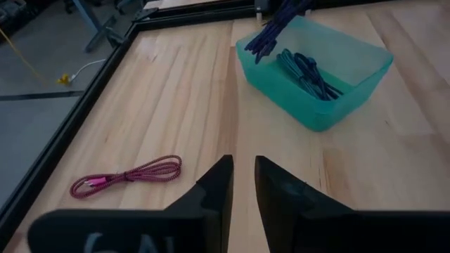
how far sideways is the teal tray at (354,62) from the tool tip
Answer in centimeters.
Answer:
right 17.4
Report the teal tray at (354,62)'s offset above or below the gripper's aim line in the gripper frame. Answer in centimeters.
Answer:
up 3.3
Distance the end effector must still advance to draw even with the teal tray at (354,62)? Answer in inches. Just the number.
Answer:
9.7
